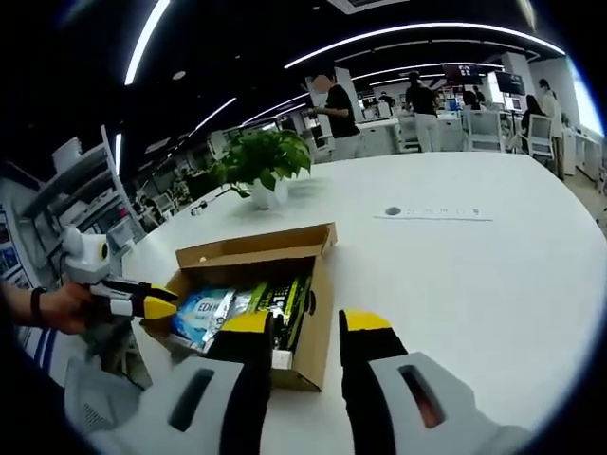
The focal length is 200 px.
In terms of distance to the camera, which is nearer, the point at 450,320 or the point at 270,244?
the point at 450,320

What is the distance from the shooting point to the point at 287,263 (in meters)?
0.271

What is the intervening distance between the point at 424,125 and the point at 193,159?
5.962m

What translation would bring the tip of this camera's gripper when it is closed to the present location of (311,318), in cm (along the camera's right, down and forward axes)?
(-0.4, 4.1, 5.8)

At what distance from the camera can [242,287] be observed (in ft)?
1.003

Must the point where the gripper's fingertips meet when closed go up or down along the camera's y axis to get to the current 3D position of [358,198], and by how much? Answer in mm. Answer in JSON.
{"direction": "up", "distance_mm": 131}

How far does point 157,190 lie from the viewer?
4.750 m

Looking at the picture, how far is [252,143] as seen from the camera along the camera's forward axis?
0.565 m

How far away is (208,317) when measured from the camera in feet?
0.932

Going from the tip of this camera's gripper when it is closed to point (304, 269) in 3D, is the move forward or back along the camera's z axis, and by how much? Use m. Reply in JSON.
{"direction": "forward", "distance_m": 0.140}

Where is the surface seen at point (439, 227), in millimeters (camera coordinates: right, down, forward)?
(274, 8, 338)

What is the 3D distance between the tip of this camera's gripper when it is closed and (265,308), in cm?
14.1

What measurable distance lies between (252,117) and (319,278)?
245.97 inches

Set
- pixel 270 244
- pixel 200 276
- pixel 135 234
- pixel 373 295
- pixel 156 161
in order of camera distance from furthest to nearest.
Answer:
pixel 156 161, pixel 135 234, pixel 270 244, pixel 200 276, pixel 373 295

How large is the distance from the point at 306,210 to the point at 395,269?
365mm

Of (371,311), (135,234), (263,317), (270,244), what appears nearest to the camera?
(263,317)

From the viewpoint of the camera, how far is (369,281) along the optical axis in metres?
0.299

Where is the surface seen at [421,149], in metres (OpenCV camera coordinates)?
(1.649, -1.054, 2.323)

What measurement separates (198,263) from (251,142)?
39.1 cm

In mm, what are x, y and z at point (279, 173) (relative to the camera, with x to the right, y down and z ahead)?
(-81, -162, 627)

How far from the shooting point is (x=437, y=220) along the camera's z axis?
1.184 ft

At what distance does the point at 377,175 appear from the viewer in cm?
69.2

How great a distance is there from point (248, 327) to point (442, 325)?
237 millimetres

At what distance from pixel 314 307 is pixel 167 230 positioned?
4.098 ft

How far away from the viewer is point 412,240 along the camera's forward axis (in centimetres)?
34.2

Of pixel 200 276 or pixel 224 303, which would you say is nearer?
pixel 224 303

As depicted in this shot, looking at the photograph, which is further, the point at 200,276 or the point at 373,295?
the point at 200,276
